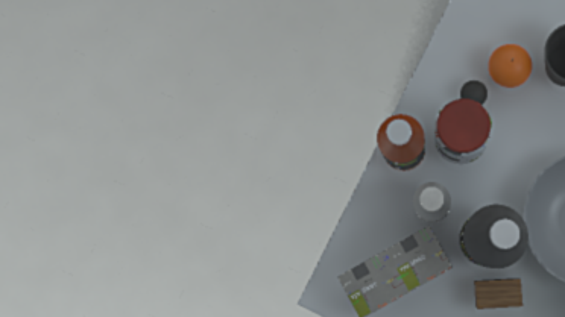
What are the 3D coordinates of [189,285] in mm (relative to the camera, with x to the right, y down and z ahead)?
(-228, 323, 2075)

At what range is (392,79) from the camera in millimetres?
2041

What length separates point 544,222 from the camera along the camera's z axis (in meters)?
1.051

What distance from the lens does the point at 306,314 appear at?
200.9cm

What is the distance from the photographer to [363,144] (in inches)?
80.09

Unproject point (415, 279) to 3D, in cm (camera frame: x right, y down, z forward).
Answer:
(17.3, 15.9, 101.0)

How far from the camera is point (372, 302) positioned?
3.336ft

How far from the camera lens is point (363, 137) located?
6.682 feet

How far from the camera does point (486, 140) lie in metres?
0.985

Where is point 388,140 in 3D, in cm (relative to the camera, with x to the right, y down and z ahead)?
(13.2, -2.3, 97.2)

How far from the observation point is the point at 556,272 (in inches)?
39.91

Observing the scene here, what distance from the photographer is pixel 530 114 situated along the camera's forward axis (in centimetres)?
108.2
